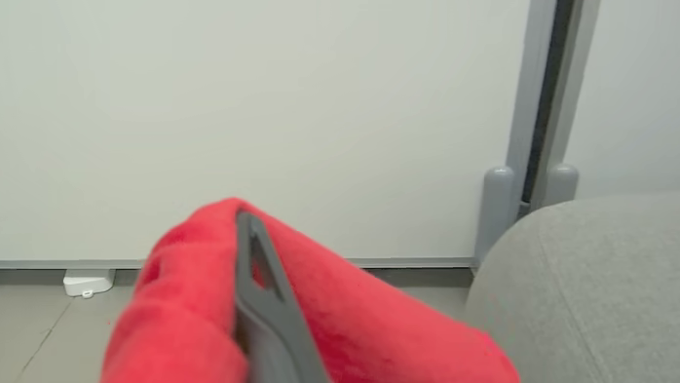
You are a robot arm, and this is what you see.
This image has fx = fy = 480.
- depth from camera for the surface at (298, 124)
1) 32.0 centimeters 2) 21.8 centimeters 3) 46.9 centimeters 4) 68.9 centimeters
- 4) 68.9 centimeters
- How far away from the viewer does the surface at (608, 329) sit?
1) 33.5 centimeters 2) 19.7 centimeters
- 1) 33.5 centimeters
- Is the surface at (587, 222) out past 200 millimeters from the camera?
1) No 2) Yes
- 2) Yes
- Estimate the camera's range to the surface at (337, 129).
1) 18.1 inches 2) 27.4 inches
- 2) 27.4 inches
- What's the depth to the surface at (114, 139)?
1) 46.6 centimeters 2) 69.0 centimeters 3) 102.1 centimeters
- 2) 69.0 centimeters
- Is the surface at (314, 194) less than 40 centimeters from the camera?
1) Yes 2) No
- 2) No
